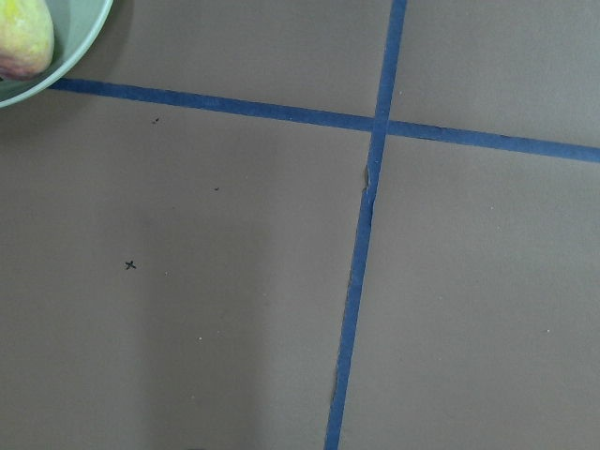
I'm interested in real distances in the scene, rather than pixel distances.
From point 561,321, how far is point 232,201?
0.257m

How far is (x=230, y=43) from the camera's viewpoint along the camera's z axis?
1.010 ft

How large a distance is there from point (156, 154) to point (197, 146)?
3.1 cm

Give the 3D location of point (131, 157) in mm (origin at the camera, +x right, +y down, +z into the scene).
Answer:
(-123, -48, 315)

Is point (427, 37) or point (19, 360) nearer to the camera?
point (427, 37)

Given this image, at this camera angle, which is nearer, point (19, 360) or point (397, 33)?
point (397, 33)

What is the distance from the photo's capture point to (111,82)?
31.1cm

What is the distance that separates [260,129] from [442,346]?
20.8 centimetres

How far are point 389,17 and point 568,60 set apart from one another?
0.427ft

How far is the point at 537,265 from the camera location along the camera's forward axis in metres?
0.315

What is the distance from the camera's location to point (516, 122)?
0.308 meters

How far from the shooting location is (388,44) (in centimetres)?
30.6

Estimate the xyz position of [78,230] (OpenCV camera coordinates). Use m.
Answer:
(-0.164, 0.005, 0.319)

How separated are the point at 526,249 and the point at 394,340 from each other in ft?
0.383

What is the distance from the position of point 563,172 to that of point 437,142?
0.306ft

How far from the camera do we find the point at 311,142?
1.023 feet

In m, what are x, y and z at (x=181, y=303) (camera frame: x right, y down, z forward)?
(-0.089, 0.059, 0.322)

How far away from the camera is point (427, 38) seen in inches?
12.03

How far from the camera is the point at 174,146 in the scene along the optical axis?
1.029 feet

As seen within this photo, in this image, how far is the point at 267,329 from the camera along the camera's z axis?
0.322 meters
